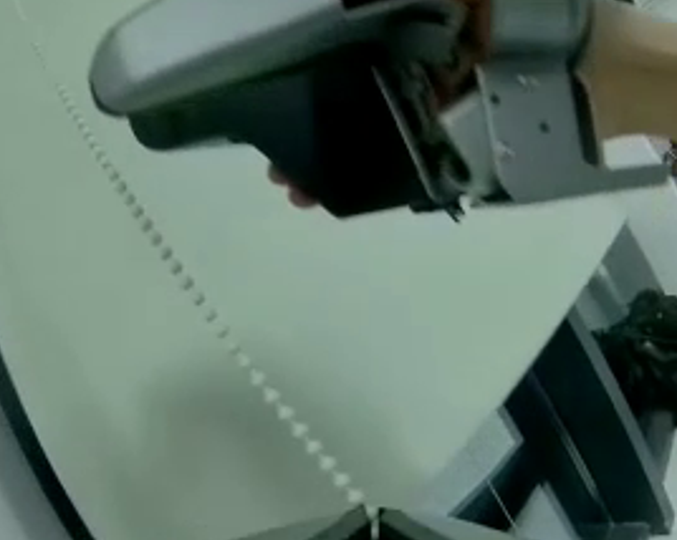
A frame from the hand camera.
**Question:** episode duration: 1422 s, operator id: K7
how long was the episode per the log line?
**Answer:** 1422 s

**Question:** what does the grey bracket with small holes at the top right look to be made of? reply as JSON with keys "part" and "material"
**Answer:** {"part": "grey bracket", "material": "metal"}

**Question:** For this photo, is the point at (675, 309) or the spot at (243, 261) closer to the camera?
**Answer:** The spot at (243, 261).

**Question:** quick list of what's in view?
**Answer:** A pale surface with a beaded line across it, a grey and black device by someone's arm, gripper tips at the bottom edge, and dark furniture-like shapes on the right.

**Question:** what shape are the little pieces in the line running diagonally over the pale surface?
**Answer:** small and roundish, like beads

